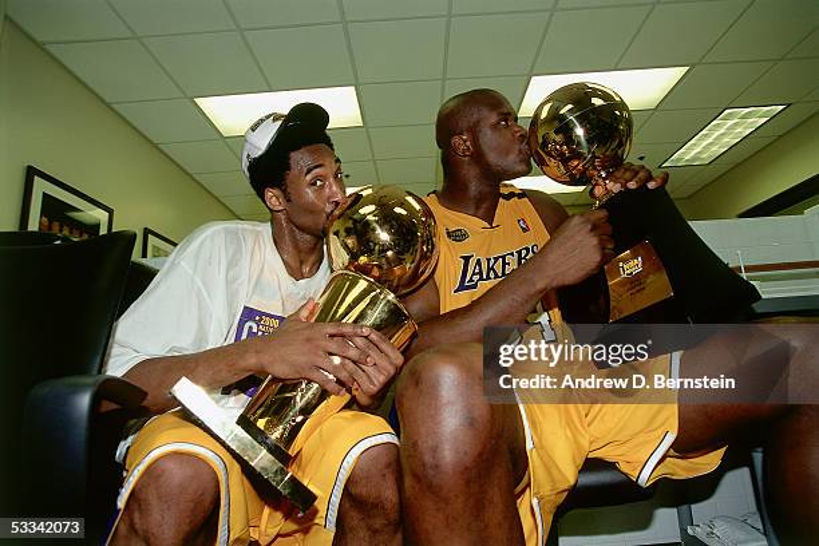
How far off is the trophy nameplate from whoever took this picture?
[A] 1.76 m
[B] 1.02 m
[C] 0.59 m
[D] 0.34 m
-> [B]
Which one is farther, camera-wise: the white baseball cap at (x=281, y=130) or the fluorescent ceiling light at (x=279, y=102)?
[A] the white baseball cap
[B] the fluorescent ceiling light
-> [B]
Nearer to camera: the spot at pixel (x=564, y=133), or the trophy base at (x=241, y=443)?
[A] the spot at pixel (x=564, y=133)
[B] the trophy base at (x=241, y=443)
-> [B]
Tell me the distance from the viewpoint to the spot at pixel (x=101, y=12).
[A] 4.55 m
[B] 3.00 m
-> [B]
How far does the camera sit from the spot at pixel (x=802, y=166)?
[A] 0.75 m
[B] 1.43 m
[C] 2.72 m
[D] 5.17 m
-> [D]
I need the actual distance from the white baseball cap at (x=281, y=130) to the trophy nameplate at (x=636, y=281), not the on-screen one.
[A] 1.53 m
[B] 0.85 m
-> [B]
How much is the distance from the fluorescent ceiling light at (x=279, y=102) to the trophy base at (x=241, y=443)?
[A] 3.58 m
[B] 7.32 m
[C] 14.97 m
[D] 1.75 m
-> [A]
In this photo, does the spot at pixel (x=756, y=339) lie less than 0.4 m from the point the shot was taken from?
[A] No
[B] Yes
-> [A]
